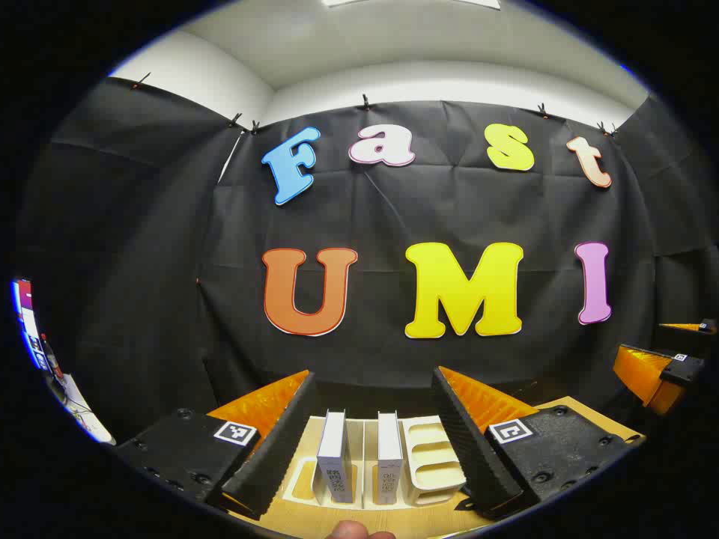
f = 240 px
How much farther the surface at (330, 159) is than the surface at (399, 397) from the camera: 14 cm.
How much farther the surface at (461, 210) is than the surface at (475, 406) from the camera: 49 cm.
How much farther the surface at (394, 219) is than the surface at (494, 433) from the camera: 56 cm.
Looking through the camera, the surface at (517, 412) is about 7 cm away.
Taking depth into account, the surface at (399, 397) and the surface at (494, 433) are 60 cm apart.
